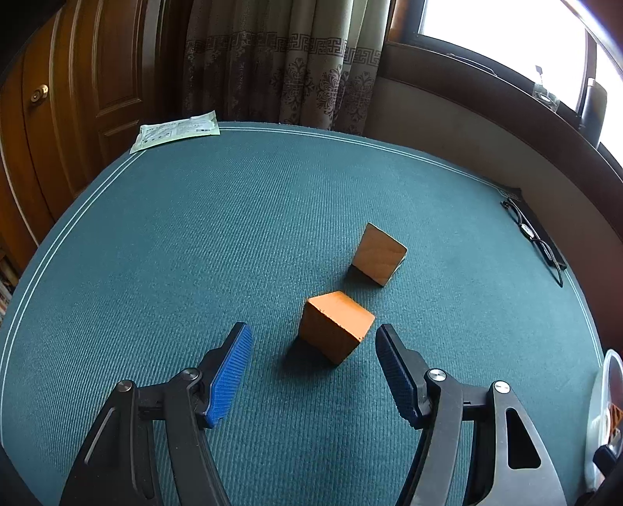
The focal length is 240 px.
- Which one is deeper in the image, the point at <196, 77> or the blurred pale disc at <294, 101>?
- I don't see any blurred pale disc in this image.
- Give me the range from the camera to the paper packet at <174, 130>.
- about 29.3 cm
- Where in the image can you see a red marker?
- No red marker in view, so I can't say.
